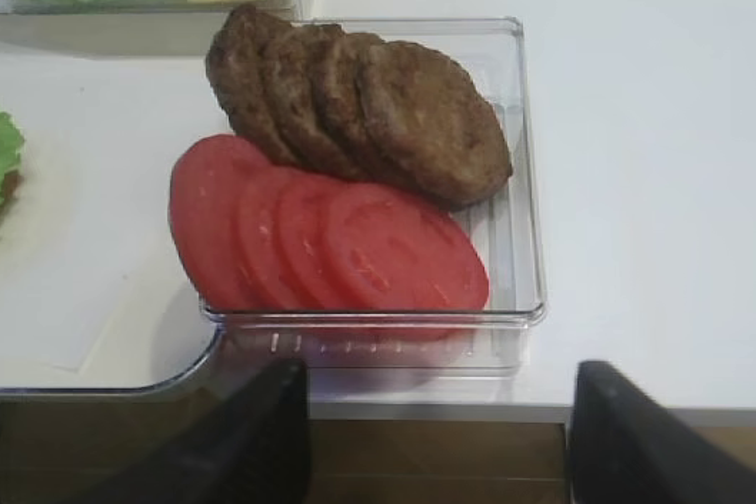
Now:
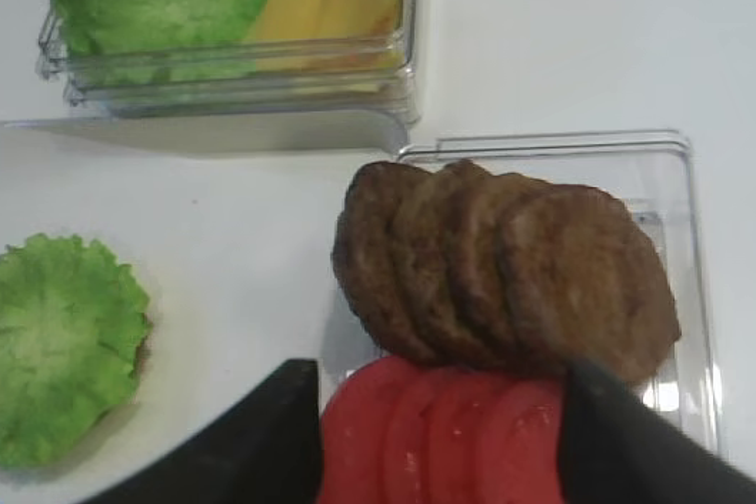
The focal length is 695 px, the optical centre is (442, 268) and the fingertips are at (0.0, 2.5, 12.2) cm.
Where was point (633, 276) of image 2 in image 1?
[474, 122]
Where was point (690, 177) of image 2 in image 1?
[522, 51]
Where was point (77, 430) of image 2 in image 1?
out of view
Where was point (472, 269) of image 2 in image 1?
[332, 80]
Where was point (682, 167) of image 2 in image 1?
[515, 46]
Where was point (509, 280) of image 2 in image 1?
[363, 89]
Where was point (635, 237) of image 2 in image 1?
[476, 98]
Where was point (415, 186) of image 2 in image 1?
[287, 32]
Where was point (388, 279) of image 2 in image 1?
[256, 85]
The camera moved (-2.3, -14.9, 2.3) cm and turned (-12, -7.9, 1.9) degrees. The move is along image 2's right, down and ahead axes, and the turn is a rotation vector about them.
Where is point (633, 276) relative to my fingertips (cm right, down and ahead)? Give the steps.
Same point in image 1: (474, 122)
Lens distortion: small
Without the rotation = (474, 122) rotated by (12, 7.9, -1.9) degrees = (569, -46)
Shift in y = -46 − 276 = -322 px
Pixels from centre = -46 − 268 = -314 px
Depth = (focal length × move down − pixels from centre × move ahead) ÷ shift = (695 × (-14.9) − (-314) × 2.3) ÷ (-322) = (-10355.5 − (-722.2)) ÷ (-322) = -9633.3 ÷ (-322) = 29.9 cm
Right of the camera = (x − centre x) × depth ÷ focal length = (633 − 442) × 29.9 ÷ 695 = 8.2 cm
Down from the camera = (y − centre y) × depth ÷ focal length = (276 − 268) × 29.9 ÷ 695 = 0.3 cm
From the fingertips = (right, down, depth) − fingertips = (8.2, 0.3, 29.9) − (0.0, 2.5, 12.2) = (8.2, -2.2, 17.7) cm
Between the fingers? no
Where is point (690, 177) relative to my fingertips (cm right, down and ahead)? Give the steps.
Same point in image 1: (522, 51)
Lens distortion: small
Without the rotation = (522, 51) rotated by (12, 7.9, -1.9) degrees = (624, -136)
Shift in y = -136 − 177 = -313 px
Pixels from centre = -136 − 268 = -404 px
Depth = (focal length × move down − pixels from centre × move ahead) ÷ shift = (695 × (-14.9) − (-404) × 2.3) ÷ (-313) = (-10355.5 − (-929.2)) ÷ (-313) = -9426.3 ÷ (-313) = 30.1 cm
Right of the camera = (x − centre x) × depth ÷ focal length = (690 − 442) × 30.1 ÷ 695 = 10.7 cm
Down from the camera = (y − centre y) × depth ÷ focal length = (177 − 268) × 30.1 ÷ 695 = -3.9 cm
From the fingertips = (right, down, depth) − fingertips = (10.7, -3.9, 30.1) − (0.0, 2.5, 12.2) = (10.7, -6.4, 17.9) cm
Between the fingers? no
